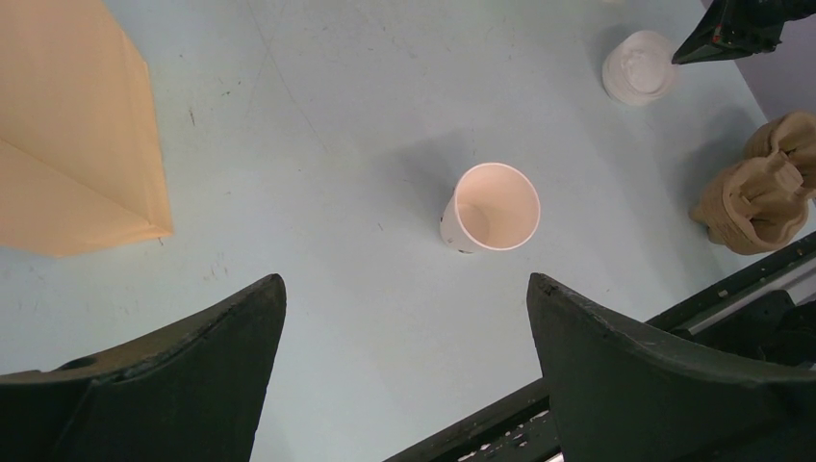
Give the horizontal offset in the image from the fingertips to the brown paper bag near (83,190). No need to be exact.
=> 226 millimeters to the left
What's the along-axis gap between the gripper tips and the brown paper bag near (83,190)? No need to be exact.
=> 124 millimeters
